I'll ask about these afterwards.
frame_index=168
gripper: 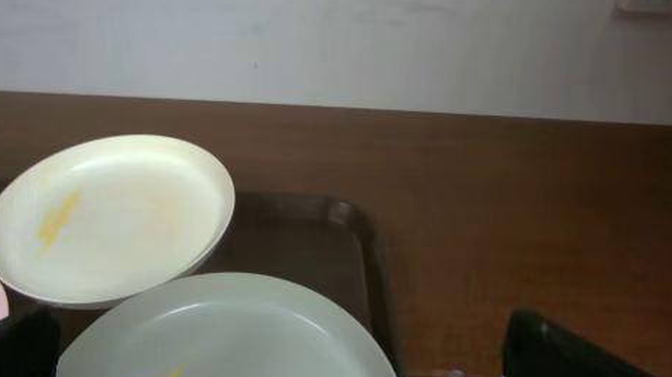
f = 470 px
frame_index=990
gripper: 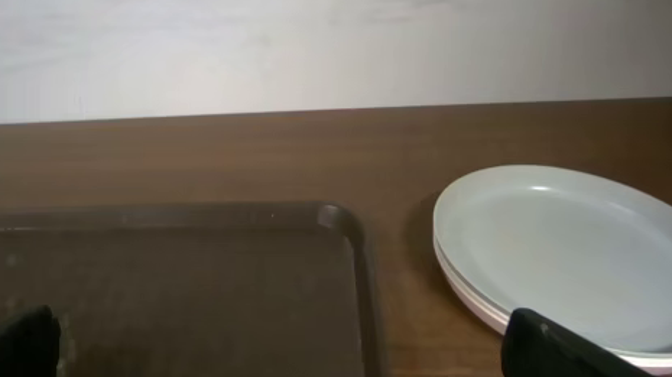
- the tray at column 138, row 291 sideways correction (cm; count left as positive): 10.6
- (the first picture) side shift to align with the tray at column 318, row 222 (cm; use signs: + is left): -3.3
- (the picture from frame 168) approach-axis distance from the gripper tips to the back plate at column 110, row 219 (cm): 25.5
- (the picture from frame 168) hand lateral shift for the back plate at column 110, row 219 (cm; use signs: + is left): 13.8
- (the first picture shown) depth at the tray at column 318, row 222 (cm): 40.3
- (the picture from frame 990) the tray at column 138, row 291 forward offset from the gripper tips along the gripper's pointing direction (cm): 20.6
